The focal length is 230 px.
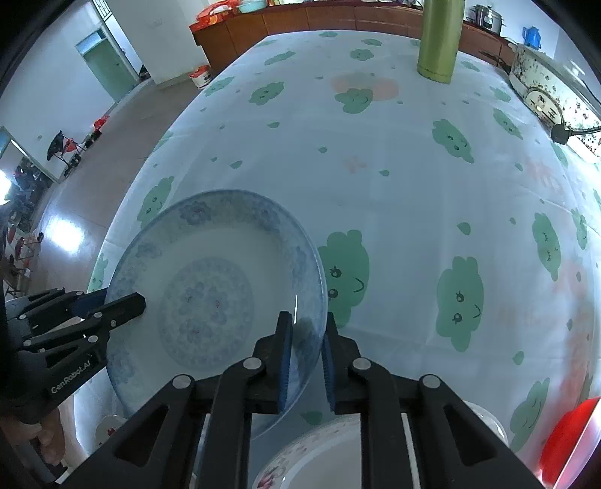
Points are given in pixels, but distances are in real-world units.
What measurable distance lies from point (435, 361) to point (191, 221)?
0.209m

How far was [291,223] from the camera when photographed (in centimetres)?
14.2

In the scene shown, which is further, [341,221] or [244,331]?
[341,221]

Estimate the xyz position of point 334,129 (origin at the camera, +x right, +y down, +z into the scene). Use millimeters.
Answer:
(31, -129, 204)

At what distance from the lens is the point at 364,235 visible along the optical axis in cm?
16.1

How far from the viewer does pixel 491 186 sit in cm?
15.7

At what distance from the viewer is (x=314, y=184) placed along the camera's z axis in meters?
0.184

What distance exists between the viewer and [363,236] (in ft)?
0.529

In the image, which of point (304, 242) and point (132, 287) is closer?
point (304, 242)

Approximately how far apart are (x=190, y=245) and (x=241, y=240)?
0.048 m

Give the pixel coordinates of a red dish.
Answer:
(571, 436)

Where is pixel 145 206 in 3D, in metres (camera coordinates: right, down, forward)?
(-0.183, -0.061, 0.218)

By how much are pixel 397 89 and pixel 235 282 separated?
298mm

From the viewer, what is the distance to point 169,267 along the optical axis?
0.168 meters

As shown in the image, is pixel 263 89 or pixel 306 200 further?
pixel 263 89

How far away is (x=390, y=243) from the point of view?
0.511ft

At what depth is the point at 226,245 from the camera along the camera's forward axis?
0.539 feet

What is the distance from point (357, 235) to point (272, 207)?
0.062 m
